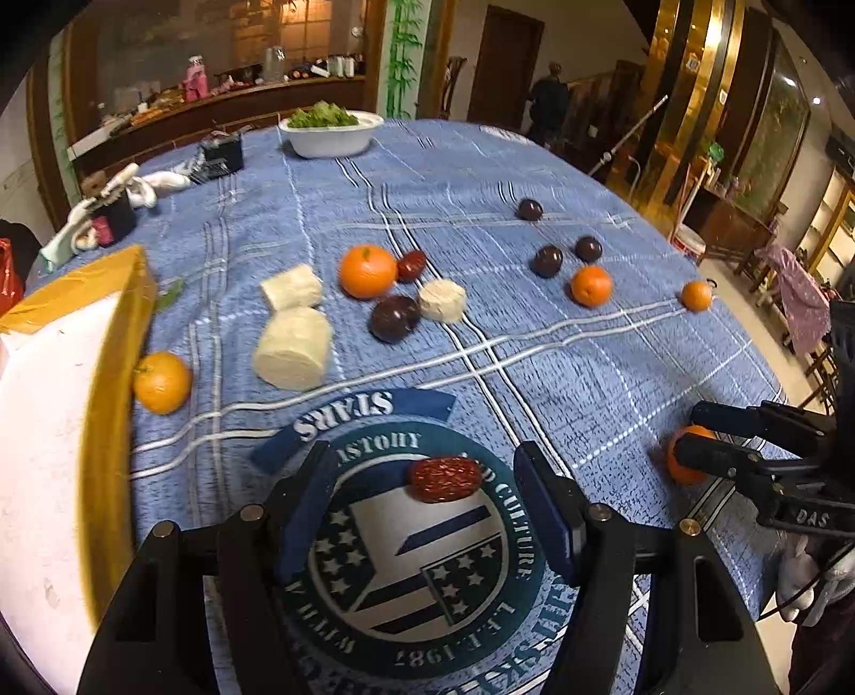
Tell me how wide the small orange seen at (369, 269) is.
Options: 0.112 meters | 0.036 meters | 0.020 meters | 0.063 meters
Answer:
0.036 meters
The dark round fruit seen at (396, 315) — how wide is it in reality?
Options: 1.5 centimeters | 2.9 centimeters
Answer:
2.9 centimeters
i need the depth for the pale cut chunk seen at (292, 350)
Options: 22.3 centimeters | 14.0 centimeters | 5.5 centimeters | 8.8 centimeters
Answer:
14.0 centimeters
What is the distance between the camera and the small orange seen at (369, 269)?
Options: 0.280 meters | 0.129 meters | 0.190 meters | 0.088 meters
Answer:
0.190 meters
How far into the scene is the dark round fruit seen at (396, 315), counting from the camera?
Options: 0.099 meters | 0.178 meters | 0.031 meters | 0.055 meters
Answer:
0.178 meters
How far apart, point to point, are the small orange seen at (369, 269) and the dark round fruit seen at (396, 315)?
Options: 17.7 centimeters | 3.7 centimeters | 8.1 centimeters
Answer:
3.7 centimeters
